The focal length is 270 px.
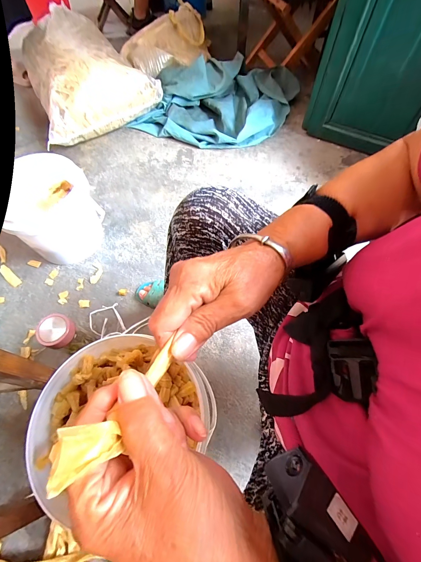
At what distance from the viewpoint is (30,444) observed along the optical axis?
380mm

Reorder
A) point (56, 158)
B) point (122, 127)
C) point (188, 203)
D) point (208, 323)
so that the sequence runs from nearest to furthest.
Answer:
1. point (208, 323)
2. point (188, 203)
3. point (56, 158)
4. point (122, 127)

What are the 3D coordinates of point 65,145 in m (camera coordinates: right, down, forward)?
(-0.567, -0.529, 1.014)

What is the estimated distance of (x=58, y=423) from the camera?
16.42 inches

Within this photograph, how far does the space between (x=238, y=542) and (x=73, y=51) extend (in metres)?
1.32

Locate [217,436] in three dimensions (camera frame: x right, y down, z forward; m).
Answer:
(0.016, 0.352, 0.609)

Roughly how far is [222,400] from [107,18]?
206.3 cm

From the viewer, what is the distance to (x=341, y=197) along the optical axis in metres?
0.25

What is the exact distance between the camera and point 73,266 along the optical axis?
0.81 m

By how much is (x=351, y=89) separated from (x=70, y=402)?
1225 millimetres

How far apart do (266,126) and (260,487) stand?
1.18 metres

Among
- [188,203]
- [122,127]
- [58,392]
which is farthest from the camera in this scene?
[122,127]

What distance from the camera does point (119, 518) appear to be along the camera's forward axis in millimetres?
129

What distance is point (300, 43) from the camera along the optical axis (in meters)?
1.22

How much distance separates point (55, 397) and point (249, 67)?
1.57 metres

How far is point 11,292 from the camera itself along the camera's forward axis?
77.2 cm

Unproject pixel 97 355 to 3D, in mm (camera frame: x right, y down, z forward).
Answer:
(-204, 134, 476)

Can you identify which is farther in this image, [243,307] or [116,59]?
[116,59]

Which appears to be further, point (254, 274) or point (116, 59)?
point (116, 59)

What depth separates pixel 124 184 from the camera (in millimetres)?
986

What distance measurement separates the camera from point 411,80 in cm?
86.3

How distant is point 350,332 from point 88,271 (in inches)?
29.75

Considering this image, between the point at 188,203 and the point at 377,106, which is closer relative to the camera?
the point at 188,203
